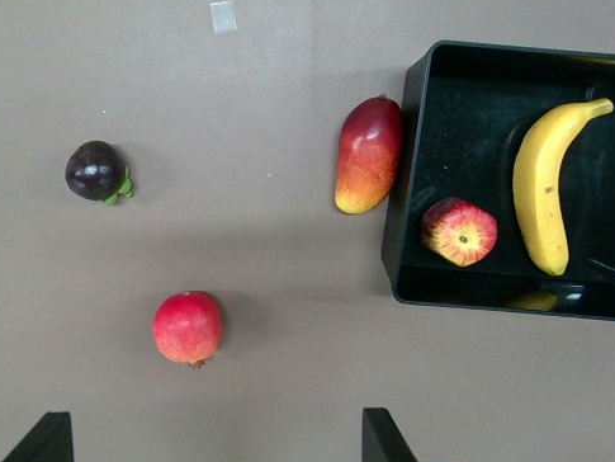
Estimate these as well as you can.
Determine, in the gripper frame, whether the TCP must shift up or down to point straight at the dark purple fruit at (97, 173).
Up.

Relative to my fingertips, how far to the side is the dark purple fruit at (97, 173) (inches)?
5.8 in left.

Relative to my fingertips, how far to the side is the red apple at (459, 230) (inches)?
8.7 in right.

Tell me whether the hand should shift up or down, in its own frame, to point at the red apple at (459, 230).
Up.

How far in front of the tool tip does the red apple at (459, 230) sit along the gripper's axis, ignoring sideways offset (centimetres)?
Approx. 33.5 cm.

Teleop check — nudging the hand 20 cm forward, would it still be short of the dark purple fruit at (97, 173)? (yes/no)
Yes.

